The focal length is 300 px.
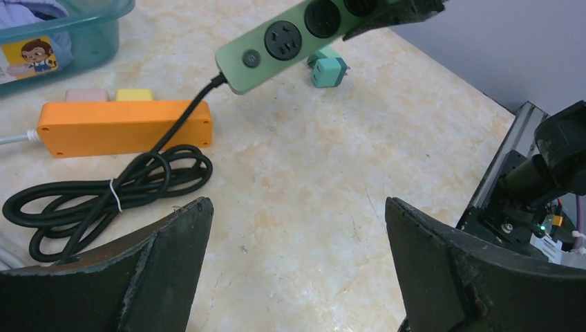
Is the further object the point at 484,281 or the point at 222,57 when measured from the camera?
the point at 222,57

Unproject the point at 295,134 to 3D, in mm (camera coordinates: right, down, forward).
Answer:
(-3, -43, 413)

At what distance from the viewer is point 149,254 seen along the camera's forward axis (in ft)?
0.283

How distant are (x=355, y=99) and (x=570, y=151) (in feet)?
0.932

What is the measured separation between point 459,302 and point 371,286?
9.91 inches

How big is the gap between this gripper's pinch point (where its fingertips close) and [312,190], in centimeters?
21.9

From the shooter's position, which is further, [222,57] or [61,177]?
[61,177]

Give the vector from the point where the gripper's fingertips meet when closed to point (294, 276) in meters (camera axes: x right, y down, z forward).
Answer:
(-0.003, 0.092, 0.152)

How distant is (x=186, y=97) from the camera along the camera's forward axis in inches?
15.71

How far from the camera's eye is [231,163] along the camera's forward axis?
1.175 ft

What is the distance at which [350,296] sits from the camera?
0.997 feet

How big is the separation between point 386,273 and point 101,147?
0.334 m

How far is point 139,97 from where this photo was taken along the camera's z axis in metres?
0.343

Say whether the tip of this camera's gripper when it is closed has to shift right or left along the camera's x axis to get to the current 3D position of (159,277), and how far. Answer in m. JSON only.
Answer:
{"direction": "left", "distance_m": 0.043}

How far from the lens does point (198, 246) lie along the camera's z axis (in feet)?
0.426

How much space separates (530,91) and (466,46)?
0.547 ft

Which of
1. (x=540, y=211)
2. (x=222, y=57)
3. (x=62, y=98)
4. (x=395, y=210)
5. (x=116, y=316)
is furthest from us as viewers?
(x=540, y=211)

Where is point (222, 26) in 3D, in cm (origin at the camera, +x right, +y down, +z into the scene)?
(-13.1, -24.2, 51.5)

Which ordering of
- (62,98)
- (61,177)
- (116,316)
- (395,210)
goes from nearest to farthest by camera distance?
(116,316), (395,210), (61,177), (62,98)

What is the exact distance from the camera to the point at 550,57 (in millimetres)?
588

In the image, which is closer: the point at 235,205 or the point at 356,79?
the point at 235,205

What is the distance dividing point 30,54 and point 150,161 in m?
0.172

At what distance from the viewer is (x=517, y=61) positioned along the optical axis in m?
0.624

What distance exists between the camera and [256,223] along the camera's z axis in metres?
0.322

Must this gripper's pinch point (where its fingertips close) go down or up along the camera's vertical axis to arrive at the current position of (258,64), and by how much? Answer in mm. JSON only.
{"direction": "up", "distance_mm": 114}

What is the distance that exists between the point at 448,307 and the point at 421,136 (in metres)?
0.436

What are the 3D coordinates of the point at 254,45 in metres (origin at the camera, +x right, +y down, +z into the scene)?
(-0.040, -0.112, 0.275)
